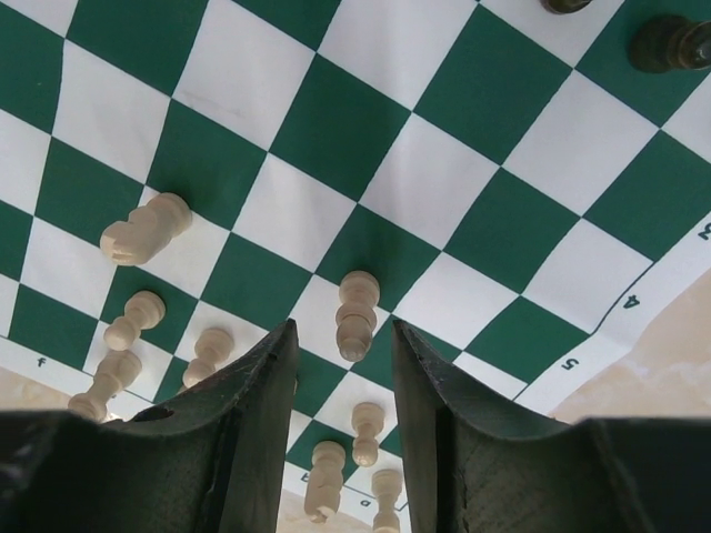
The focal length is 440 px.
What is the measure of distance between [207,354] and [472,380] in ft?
0.420

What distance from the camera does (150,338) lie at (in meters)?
0.202

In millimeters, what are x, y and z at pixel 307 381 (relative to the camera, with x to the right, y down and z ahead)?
(-23, 53, 207)

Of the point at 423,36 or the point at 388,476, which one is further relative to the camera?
the point at 388,476

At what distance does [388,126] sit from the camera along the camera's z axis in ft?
0.493

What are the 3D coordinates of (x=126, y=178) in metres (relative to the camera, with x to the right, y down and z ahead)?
(-0.088, -0.035, 0.166)

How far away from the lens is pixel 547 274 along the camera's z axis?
17.2 centimetres

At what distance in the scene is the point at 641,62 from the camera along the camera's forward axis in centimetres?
13.2

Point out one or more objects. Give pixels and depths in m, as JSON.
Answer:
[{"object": "upright cream pawn", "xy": [356, 314], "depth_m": 0.155}]

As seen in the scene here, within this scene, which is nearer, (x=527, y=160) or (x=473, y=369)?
(x=527, y=160)

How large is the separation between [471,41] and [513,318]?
107 millimetres

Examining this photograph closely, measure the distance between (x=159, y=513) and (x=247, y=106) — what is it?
0.134m

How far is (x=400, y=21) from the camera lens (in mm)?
135

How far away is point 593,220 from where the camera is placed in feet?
0.527

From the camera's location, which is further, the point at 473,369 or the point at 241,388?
the point at 473,369

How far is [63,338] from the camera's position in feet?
0.676

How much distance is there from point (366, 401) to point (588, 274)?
0.114m

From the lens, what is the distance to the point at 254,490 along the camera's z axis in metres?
0.080
